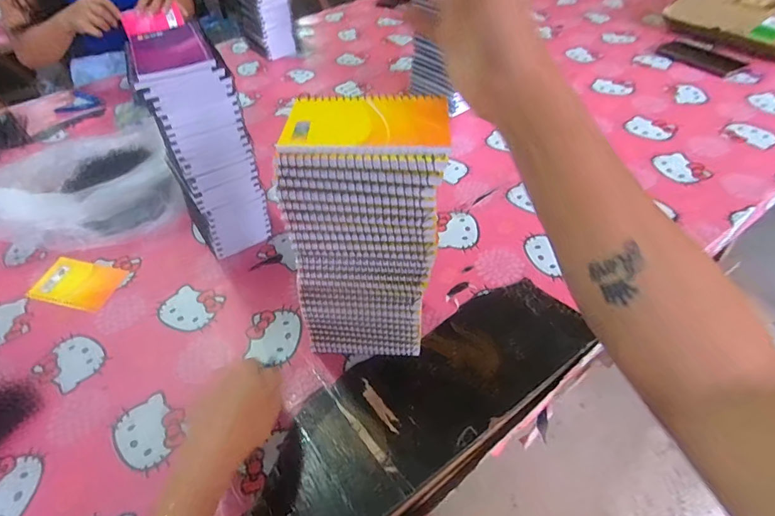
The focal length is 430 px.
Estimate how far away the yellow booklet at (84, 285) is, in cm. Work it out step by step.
Opposite edges: (27, 295), (129, 273)
True span ≈ 15.5 cm
Span in the image = sqrt((129 - 27)^2 + (295 - 273)^2) = 104 px
Depth = focal length * true span / span in the image = 430 * 15.5 / 104 = 64.1 cm
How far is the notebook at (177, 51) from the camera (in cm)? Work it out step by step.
Opposite edges: (128, 67), (207, 41)
True span ≈ 9.3 cm
Span in the image = sqrt((207 - 128)^2 + (67 - 41)^2) = 83 px
Depth = focal length * true span / span in the image = 430 * 9.3 / 83 = 48.2 cm
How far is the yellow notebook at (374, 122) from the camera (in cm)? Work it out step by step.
Opposite edges: (282, 129), (450, 129)
True span ≈ 13.5 cm
Span in the image = 450 - 282 = 168 px
Depth = focal length * true span / span in the image = 430 * 13.5 / 168 = 34.6 cm
